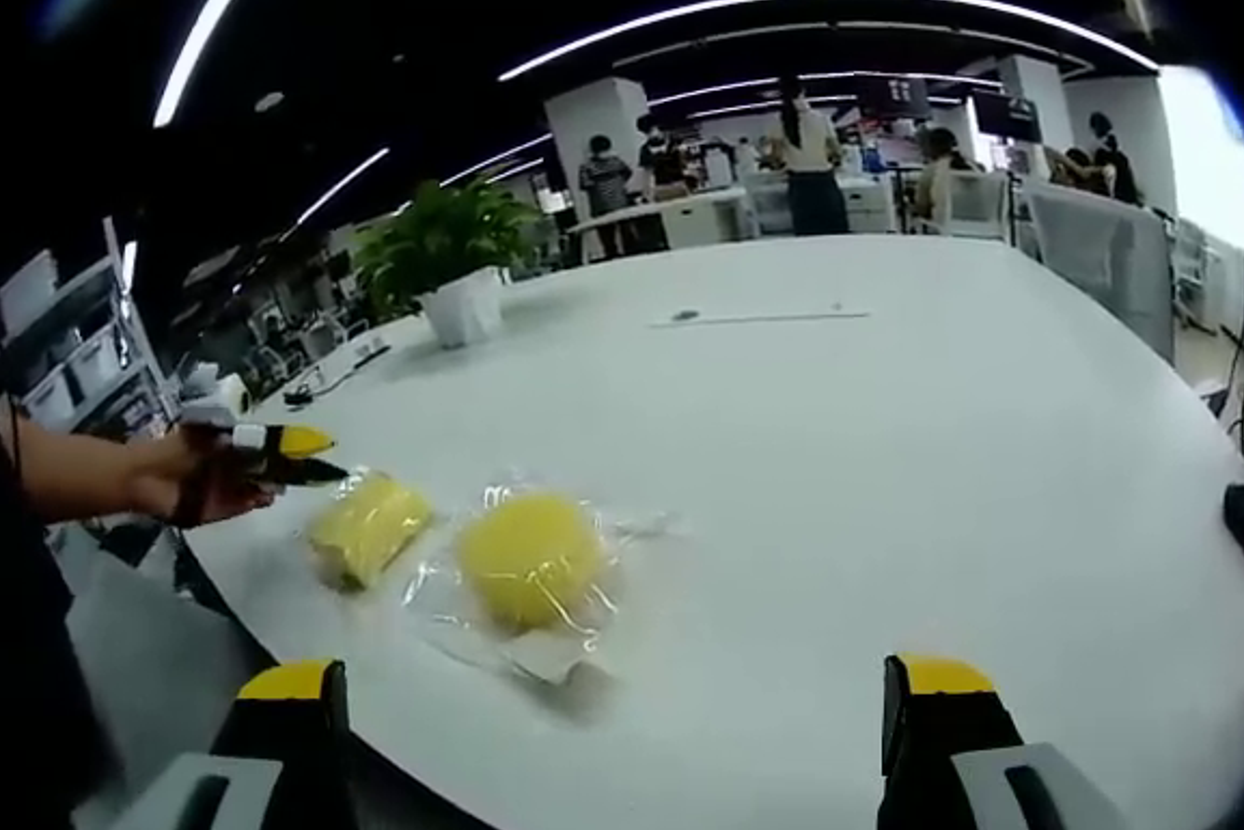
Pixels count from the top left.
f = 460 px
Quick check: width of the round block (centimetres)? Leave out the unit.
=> 8.0
